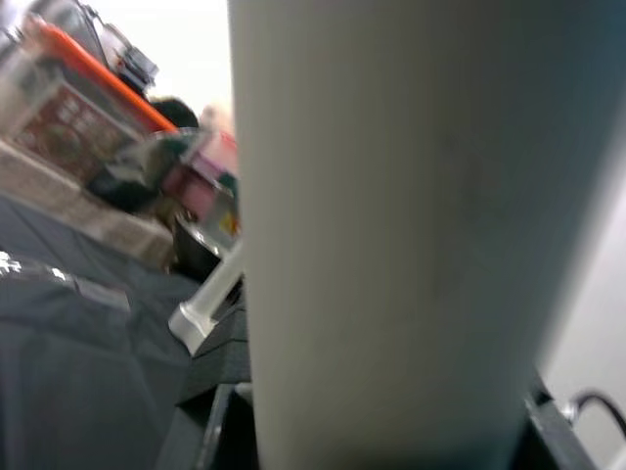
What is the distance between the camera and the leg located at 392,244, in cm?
5.6

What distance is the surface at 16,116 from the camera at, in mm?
893

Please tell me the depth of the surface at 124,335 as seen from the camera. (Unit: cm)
48.8

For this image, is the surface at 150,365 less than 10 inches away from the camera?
No.

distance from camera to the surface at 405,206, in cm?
5.4

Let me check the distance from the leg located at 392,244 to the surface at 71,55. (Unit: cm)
110.4

